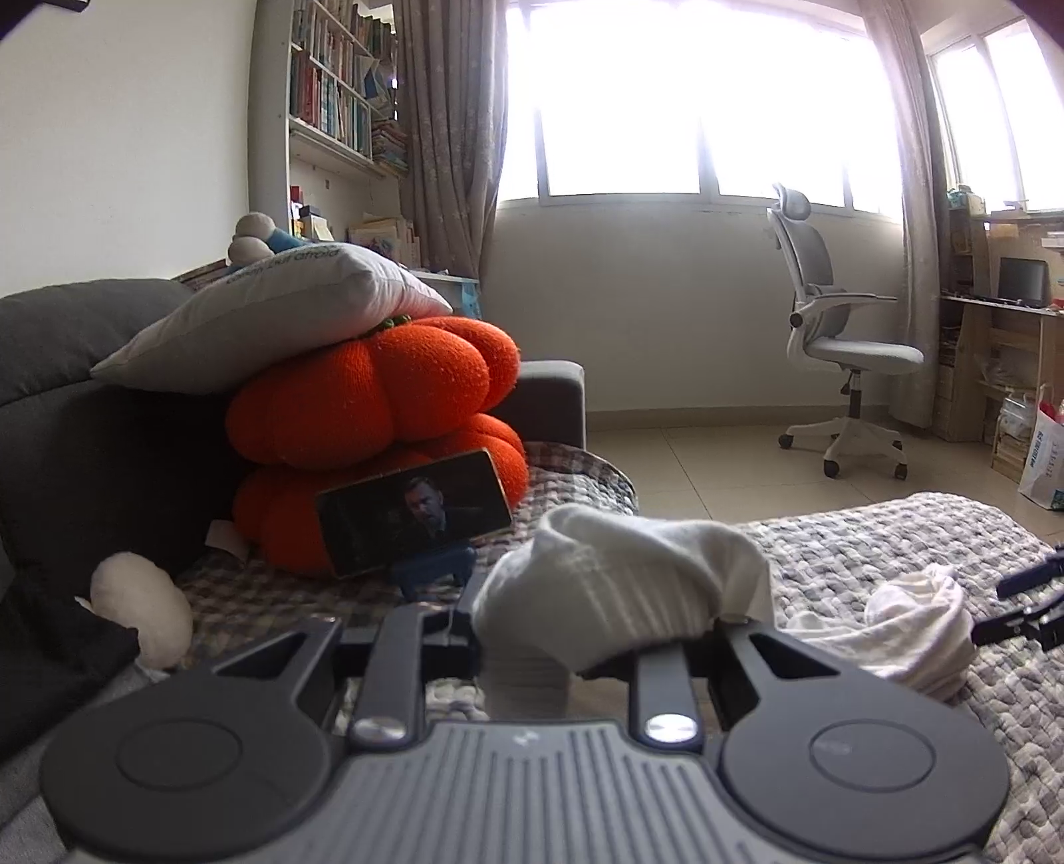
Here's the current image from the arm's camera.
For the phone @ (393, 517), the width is 7 centimeters.
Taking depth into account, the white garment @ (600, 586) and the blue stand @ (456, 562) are 32 centimeters apart.
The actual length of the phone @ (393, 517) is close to 16 centimeters.
